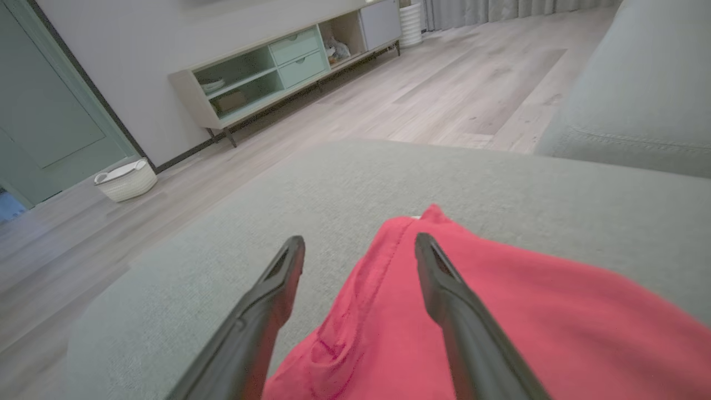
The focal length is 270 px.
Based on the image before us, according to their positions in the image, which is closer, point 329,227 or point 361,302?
point 361,302

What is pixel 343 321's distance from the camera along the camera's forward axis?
5.79 inches

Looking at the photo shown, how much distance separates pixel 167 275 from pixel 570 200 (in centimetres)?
40.3

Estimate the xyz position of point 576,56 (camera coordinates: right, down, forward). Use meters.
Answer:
(1.257, -0.941, 1.500)

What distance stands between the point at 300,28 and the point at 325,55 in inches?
11.03

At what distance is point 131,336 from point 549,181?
1.361ft

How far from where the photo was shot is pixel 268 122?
6.914ft

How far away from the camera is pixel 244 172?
148.1 centimetres

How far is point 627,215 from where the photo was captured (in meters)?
0.193

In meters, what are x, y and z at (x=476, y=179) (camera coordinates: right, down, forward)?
(0.123, -0.044, 0.279)

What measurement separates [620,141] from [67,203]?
126.78 inches

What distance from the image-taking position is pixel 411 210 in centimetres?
25.9

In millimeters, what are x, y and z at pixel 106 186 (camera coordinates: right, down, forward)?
(-1529, -217, 1636)

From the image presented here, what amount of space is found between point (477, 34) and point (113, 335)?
3.322 metres

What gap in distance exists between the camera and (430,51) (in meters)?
2.490

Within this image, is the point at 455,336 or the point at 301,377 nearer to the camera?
the point at 455,336

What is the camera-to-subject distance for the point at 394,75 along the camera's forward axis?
2.172 meters

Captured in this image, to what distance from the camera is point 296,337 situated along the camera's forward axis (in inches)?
7.45

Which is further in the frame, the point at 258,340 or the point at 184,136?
the point at 184,136

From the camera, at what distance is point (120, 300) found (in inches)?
11.82

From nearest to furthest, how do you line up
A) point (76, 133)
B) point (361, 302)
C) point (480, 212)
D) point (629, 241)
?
point (361, 302)
point (629, 241)
point (480, 212)
point (76, 133)

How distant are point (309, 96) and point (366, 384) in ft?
8.409

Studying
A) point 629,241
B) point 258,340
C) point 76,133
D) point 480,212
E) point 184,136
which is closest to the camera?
point 258,340
